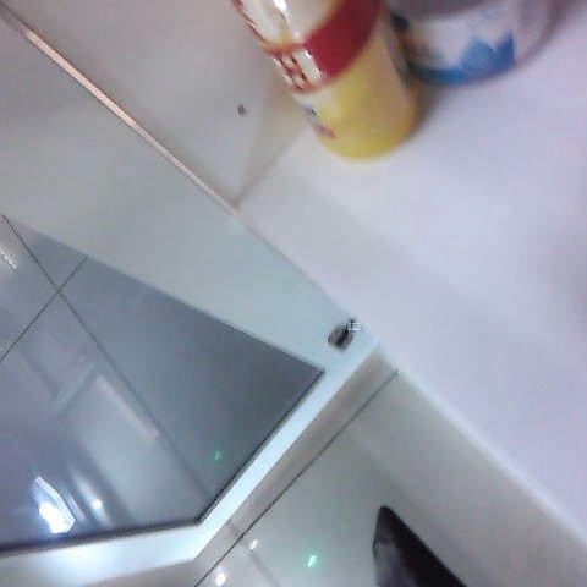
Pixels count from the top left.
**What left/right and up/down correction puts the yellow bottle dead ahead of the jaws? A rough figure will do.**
Right 57 mm / up 42 mm

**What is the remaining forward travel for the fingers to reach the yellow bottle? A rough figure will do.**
224 mm

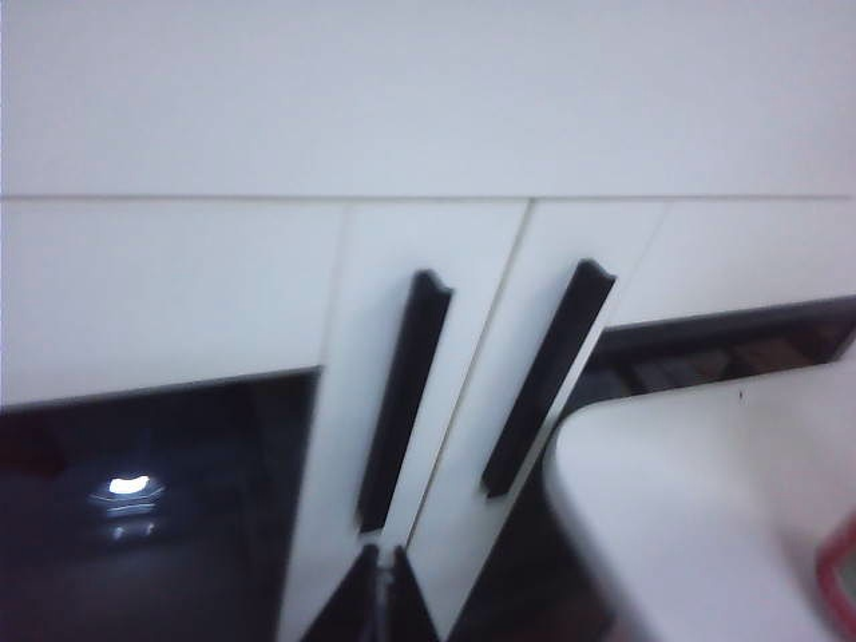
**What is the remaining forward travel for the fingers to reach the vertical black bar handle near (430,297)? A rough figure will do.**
129 mm

